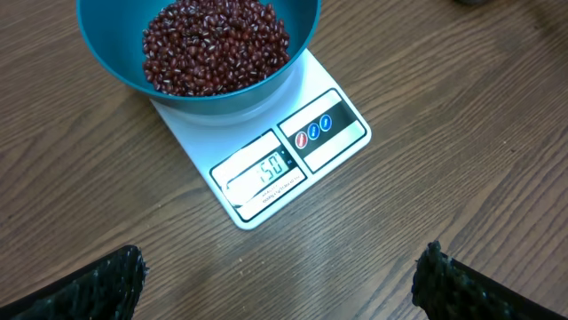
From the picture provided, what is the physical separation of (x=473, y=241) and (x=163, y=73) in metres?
0.31

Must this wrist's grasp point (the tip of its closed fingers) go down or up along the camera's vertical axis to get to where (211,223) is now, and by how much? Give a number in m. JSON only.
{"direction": "down", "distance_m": 0.022}

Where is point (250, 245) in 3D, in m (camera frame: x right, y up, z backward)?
(-0.030, -0.074, -0.252)

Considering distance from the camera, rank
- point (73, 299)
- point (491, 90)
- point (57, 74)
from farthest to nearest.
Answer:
point (491, 90) → point (57, 74) → point (73, 299)

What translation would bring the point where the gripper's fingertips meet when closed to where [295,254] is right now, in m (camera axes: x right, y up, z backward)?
(0.010, -0.048, -0.157)

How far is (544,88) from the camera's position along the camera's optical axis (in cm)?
31.1

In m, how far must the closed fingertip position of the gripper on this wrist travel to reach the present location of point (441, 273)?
0.05

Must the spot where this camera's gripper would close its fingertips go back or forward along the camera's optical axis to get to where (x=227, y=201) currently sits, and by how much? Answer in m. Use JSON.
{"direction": "forward", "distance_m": 0.149}

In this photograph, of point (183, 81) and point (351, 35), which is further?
point (351, 35)

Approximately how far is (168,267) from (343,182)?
17.1 centimetres

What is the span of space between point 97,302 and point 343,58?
0.30 meters

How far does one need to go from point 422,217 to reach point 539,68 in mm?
226

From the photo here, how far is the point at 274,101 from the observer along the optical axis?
10.11 inches

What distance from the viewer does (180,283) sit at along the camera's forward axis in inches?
9.48

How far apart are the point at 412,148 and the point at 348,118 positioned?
0.07 meters

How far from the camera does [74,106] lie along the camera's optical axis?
279mm

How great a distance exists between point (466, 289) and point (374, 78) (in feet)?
0.87

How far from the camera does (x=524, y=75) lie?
31.5 centimetres

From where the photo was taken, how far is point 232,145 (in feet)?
0.83

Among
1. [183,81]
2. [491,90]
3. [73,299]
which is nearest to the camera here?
[73,299]

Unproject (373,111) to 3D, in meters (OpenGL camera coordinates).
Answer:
(0.090, 0.050, -0.293)

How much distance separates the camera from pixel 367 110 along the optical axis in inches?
11.55

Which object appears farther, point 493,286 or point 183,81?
point 183,81

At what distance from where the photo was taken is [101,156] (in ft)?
0.88

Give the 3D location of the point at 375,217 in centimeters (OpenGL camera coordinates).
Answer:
(8.3, -5.2, -26.5)

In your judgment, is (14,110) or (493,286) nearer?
(493,286)

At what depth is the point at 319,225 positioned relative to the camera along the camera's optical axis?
0.853ft
